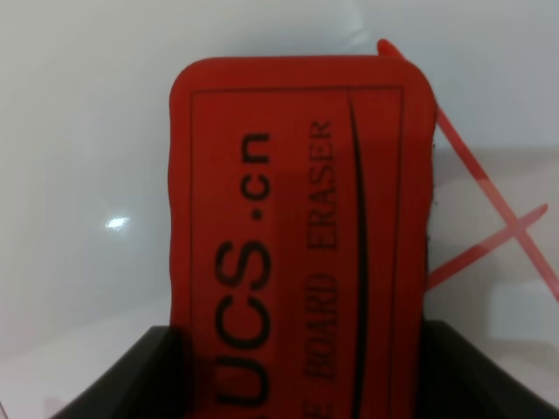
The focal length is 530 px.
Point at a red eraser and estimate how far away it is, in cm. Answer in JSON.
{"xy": [301, 178], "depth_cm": 10.0}
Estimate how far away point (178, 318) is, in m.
0.105
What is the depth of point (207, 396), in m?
0.105
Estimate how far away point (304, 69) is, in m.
0.100
